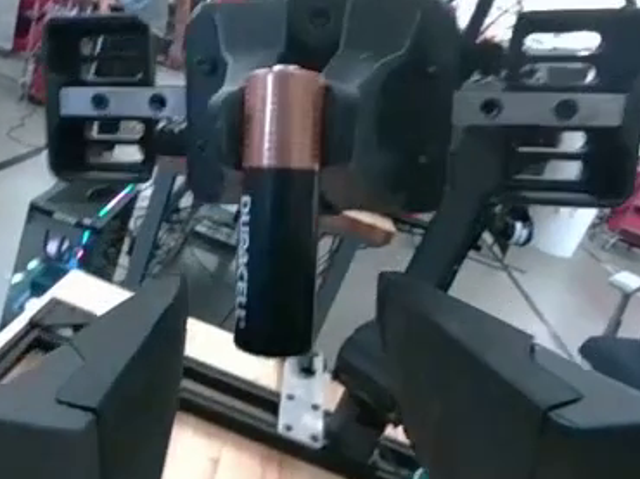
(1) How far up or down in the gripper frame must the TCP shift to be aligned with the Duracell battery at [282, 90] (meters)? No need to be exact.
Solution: Up: 0.04 metres.
